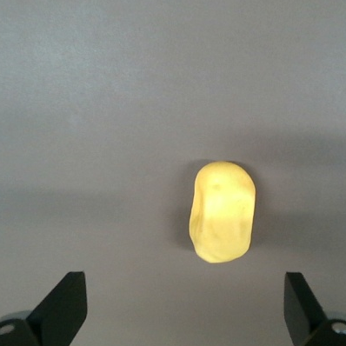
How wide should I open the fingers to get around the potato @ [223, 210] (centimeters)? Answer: 6 centimeters
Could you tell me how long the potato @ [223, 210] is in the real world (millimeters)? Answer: 91 millimeters
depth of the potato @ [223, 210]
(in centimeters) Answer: 29 centimeters
